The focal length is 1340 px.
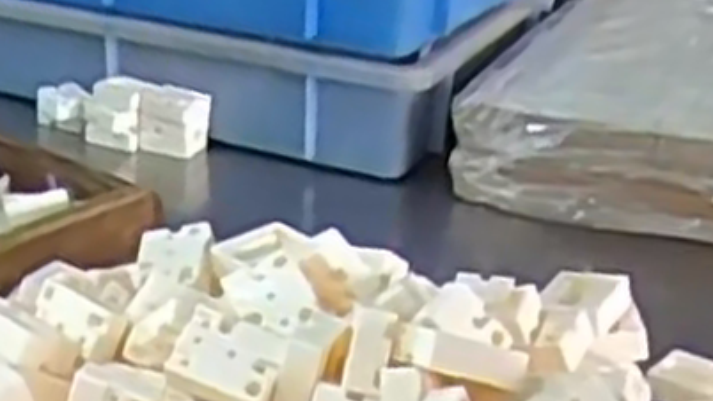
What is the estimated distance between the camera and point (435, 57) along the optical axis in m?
0.810

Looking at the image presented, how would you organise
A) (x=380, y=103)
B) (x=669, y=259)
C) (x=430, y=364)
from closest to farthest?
(x=430, y=364), (x=669, y=259), (x=380, y=103)

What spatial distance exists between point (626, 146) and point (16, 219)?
332 mm

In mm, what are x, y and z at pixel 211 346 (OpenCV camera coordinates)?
(-48, 49, 447)

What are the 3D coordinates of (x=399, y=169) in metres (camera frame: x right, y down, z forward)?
(0.026, -0.019, 0.836)

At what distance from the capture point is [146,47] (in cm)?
86.2

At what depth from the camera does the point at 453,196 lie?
2.641 feet

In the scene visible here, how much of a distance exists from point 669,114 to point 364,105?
6.88 inches

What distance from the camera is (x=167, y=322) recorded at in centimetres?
46.4

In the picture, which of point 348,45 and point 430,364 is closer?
point 430,364

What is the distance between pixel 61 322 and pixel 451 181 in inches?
14.39

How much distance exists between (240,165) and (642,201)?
272 mm

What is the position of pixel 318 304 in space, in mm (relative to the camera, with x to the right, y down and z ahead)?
(-14, 37, 478)

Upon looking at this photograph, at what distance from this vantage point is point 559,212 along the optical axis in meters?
0.773

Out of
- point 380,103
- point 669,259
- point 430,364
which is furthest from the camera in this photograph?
point 380,103

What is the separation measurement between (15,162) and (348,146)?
0.209m

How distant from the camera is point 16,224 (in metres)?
0.666

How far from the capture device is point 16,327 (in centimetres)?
45.5

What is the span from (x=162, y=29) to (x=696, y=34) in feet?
1.120

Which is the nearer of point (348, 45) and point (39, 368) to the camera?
point (39, 368)

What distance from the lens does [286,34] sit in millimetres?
805

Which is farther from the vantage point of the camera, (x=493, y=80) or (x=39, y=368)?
(x=493, y=80)

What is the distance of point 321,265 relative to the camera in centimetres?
49.0
